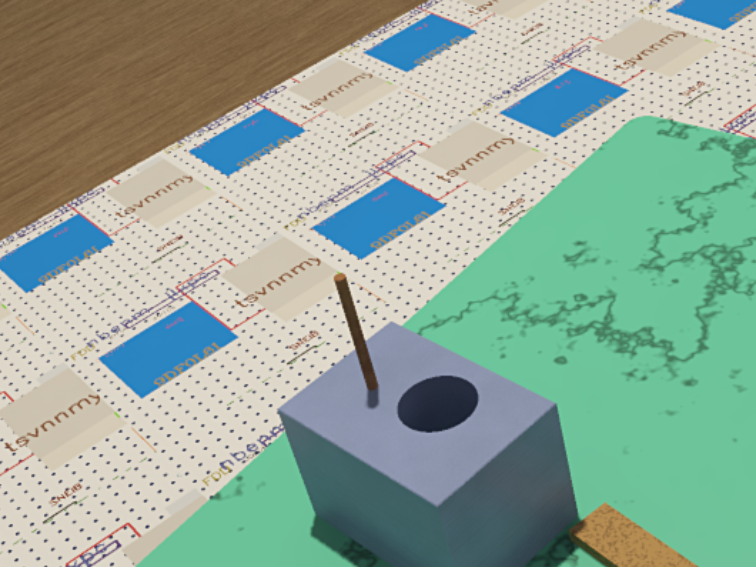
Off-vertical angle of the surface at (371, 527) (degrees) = 0
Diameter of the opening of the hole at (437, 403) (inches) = 1.4
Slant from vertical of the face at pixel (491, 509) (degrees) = 0
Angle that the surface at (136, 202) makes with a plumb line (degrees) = 90
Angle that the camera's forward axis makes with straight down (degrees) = 54
